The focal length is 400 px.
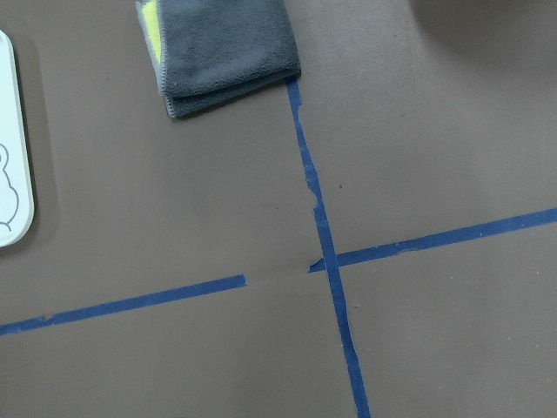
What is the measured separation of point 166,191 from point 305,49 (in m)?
0.17

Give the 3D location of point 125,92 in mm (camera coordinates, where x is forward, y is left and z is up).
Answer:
(373, 143, 107)

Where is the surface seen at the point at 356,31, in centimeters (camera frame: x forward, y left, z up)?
(33.5, -6.4, 14.6)

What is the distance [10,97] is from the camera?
0.40 m

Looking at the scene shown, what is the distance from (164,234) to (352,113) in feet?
0.63

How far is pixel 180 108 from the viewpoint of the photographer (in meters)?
0.35

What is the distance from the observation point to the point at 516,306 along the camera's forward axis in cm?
29.2

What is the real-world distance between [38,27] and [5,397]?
0.36m

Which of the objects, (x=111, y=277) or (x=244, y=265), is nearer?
(x=244, y=265)

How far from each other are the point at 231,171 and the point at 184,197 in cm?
4.7

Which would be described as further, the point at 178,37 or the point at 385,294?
the point at 178,37

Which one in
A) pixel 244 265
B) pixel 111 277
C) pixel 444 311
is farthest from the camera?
pixel 111 277

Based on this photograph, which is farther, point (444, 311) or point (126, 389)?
point (126, 389)

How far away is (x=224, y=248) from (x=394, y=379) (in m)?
0.17

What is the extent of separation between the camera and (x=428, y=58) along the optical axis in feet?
1.05

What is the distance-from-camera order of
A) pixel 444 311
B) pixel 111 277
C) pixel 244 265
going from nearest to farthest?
pixel 444 311 → pixel 244 265 → pixel 111 277

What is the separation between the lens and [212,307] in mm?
338

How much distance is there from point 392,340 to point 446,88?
20.0cm

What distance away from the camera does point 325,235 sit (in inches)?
12.77

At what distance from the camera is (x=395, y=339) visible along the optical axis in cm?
30.7

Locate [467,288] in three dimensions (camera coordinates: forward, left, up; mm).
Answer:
(300, -140, -60)

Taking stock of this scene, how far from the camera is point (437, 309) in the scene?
30.3 cm

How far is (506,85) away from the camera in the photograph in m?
0.31
